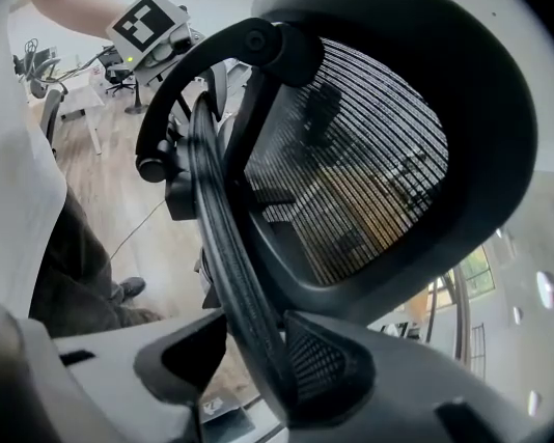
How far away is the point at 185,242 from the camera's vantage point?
1.022 metres

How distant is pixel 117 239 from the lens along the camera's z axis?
788 mm

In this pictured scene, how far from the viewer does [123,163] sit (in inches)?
42.66

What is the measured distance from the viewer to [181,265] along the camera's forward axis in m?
0.925

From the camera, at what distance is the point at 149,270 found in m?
0.803

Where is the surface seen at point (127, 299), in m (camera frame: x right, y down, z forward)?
(-0.907, 0.460, 0.630)

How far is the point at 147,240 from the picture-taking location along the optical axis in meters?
0.891

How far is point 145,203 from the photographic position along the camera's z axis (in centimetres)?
100.7

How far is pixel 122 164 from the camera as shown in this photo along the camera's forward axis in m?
1.074

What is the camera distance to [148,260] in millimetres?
828

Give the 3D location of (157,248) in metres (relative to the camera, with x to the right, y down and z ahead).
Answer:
(-0.832, 0.176, 0.896)

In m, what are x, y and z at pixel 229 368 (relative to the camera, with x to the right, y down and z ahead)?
(-0.272, 0.900, 0.689)
